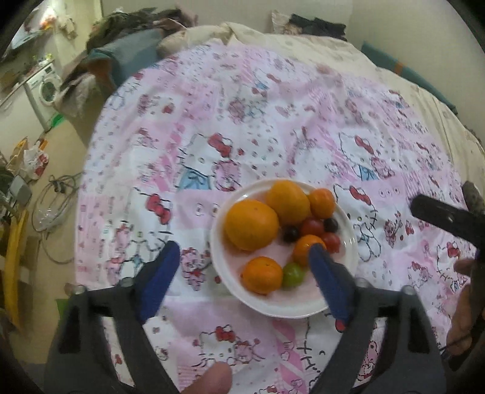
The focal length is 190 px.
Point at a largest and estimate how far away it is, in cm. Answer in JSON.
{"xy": [251, 225], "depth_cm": 20.4}
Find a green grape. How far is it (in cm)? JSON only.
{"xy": [292, 274], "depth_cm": 19.8}
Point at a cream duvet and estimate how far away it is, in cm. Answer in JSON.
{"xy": [303, 45], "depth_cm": 83.3}
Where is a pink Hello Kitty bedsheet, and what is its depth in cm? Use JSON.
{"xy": [273, 121], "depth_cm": 36.1}
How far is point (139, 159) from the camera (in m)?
0.267
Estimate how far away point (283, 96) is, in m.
0.418
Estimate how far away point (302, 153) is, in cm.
33.1
